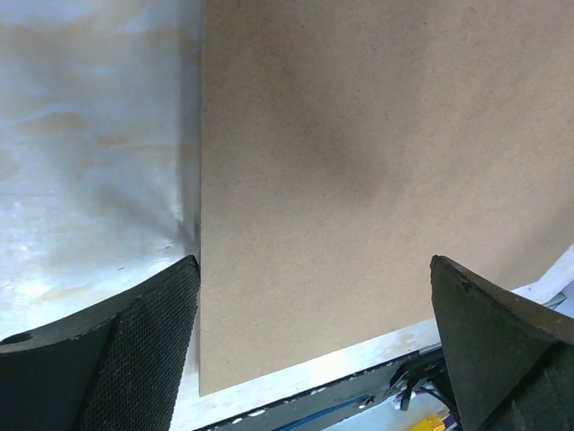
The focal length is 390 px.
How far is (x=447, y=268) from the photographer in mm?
128

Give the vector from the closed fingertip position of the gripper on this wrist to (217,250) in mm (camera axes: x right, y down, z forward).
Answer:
(-39, -5, 11)

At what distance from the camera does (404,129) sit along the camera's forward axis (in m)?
0.155

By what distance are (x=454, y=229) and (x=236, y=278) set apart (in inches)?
5.45

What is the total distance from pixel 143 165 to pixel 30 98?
3.4 centimetres

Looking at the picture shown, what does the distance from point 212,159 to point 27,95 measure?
0.051 meters

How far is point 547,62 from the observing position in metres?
0.163

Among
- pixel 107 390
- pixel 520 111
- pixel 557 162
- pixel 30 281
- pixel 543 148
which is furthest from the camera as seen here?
pixel 557 162

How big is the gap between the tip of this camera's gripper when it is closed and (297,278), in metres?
0.052

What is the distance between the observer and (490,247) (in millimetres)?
279

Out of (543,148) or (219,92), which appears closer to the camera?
(219,92)

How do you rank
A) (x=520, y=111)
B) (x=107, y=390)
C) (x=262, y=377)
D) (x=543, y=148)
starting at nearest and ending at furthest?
1. (x=107, y=390)
2. (x=520, y=111)
3. (x=543, y=148)
4. (x=262, y=377)

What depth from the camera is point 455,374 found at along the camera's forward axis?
11.9 centimetres

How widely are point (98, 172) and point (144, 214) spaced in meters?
0.022

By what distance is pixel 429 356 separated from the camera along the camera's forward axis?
0.444 metres

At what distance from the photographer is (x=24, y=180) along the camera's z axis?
111 mm

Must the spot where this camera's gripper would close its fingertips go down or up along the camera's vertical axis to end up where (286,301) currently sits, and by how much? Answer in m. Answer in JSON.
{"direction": "down", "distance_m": 0.027}

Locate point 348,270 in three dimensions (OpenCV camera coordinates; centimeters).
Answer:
(3.4, 3.1, 21.4)

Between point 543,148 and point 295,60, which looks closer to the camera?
point 295,60

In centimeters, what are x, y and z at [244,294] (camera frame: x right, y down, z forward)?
(-2.0, 3.8, 18.8)

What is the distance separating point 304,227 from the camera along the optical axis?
17.2cm

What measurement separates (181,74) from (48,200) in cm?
5.4

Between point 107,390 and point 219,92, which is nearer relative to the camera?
point 107,390

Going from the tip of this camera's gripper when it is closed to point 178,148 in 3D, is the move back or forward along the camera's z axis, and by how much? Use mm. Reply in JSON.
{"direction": "back", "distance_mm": 25}

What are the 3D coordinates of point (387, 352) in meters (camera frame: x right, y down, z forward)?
(0.101, 0.137, 0.380)

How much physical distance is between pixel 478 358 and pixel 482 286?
19 mm

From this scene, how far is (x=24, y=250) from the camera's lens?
0.126 m
